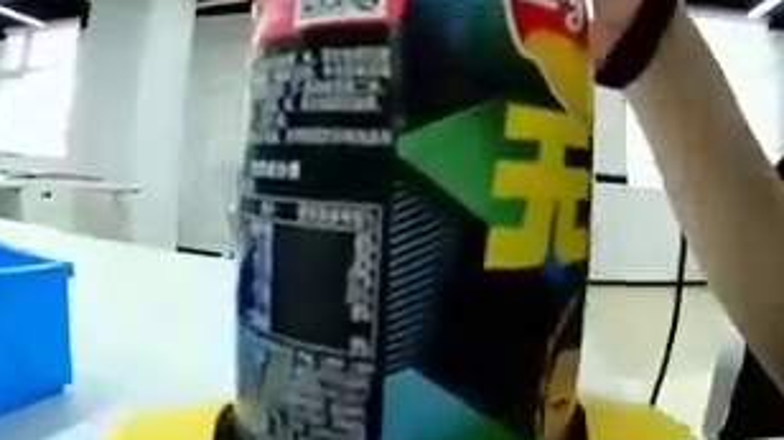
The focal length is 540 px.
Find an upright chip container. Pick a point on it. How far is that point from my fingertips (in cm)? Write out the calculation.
Where the fingertips would meet: pixel (392, 354), depth: about 12.4 cm
Upright chip container: pixel (403, 217), depth: about 6.8 cm
Forward = object depth - fingertip depth = 6.8 - 12.4 = -5.6 cm
Right of the fingertips: about 0.3 cm
Down from the fingertips: about -4.2 cm
Distance = sqrt(forward^2 + right^2 + down^2) = sqrt((-5.6)^2 + 0.3^2 + (-4.2)^2) = 7.0 cm
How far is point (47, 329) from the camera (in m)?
0.225
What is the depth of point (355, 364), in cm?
6.6
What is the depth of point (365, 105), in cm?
6.9
